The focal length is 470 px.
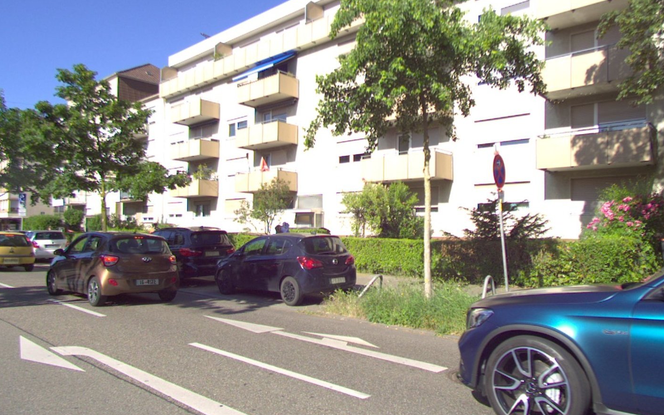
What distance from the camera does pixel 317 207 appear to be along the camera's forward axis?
2703cm

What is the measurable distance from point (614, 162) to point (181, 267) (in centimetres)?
1368

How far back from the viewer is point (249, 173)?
102 feet

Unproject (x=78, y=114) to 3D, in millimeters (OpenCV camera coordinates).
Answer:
(-9096, -3249, 17411)

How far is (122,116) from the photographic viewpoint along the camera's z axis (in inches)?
706

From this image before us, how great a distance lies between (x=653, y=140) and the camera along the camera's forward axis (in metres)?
14.8

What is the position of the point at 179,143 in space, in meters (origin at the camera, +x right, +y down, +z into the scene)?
(-12.19, -4.93, 38.35)

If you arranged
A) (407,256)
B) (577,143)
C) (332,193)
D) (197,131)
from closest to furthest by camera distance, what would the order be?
1. (407,256)
2. (577,143)
3. (332,193)
4. (197,131)

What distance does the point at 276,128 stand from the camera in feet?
89.0

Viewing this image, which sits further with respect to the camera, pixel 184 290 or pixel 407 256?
pixel 407 256

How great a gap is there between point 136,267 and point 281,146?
792 inches

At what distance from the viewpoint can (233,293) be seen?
11.5 meters

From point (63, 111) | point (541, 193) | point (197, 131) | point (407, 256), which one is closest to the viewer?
point (407, 256)

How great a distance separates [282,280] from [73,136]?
12.0 metres

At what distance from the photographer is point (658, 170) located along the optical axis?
51.3 ft

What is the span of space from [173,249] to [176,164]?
29.8 meters

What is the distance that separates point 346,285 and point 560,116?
12.7 metres

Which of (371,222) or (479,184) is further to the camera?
(479,184)

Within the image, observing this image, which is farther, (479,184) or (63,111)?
(479,184)

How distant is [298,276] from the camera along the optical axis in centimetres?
963

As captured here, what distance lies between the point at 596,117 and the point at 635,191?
3.88m

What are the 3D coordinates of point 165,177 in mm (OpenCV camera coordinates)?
(-5963, -1046, 17243)

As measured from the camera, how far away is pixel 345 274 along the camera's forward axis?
10.1 meters
